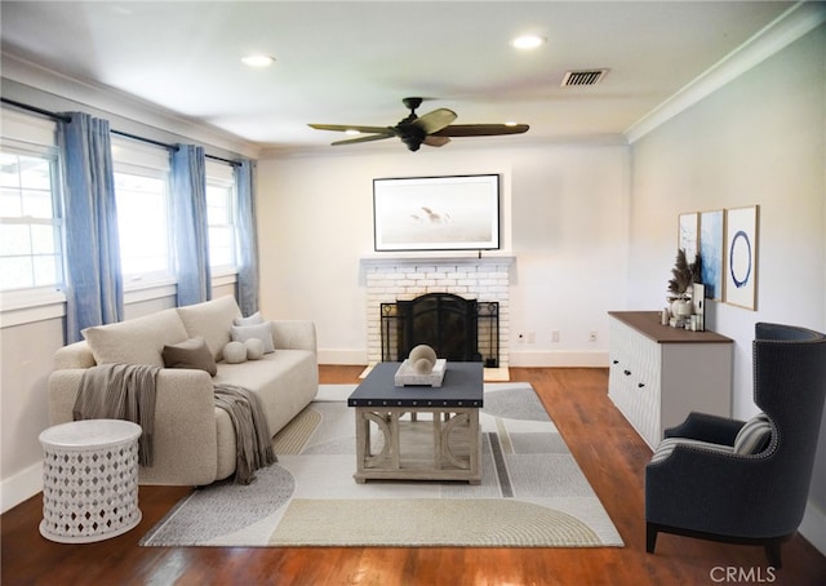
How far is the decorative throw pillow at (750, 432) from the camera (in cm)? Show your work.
Opposite edges: (765, 415), (736, 453)
True span ~ 19.6 cm
Apparent span = sqrt((765 - 736)**2 + (453 - 415)**2) = 48 px
Focal length ~ 630 px
Distance from the camera = focal length * true span / apparent span = 630 * 19.6 / 48 = 257.2 cm
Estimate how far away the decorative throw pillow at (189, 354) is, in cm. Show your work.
Opposite edges: (161, 352), (215, 363)
True span ~ 35.1 cm
Apparent span = sqrt((215 - 161)**2 + (363 - 352)**2) = 55 px
Distance from the camera = focal length * true span / apparent span = 630 * 35.1 / 55 = 402.1 cm
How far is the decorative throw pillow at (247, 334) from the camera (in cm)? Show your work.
Opposite edges: (230, 337), (273, 337)
True span ~ 33.6 cm
Apparent span = 273 - 230 = 43 px
Distance from the camera = focal length * true span / apparent span = 630 * 33.6 / 43 = 492.3 cm
